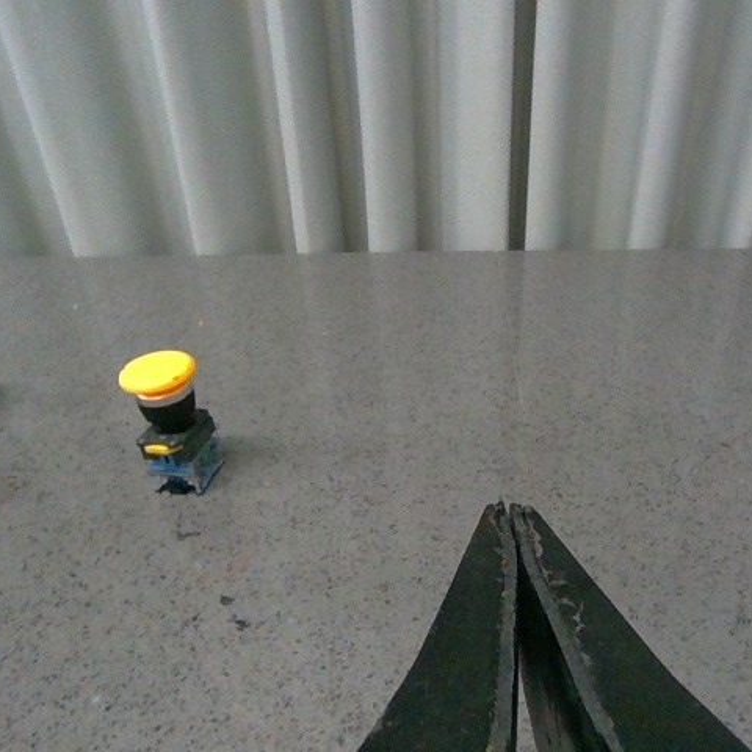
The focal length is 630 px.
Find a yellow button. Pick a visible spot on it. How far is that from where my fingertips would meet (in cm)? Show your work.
Where the fingertips would meet: at (485, 523), depth ≈ 10.0 cm
Yellow button: at (162, 372), depth ≈ 32.6 cm
Forward = object depth - fingertip depth = 32.6 - 10.0 = 22.6 cm
Right of the fingertips ≈ -15.2 cm
Down from the fingertips ≈ -2.8 cm
Distance = √(forward² + right² + down²) = √(22.6² + (-15.2)² + (-2.8)²) = 27.4 cm
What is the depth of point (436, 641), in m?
0.069
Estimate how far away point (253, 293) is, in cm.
59.9
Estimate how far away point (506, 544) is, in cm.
8.6
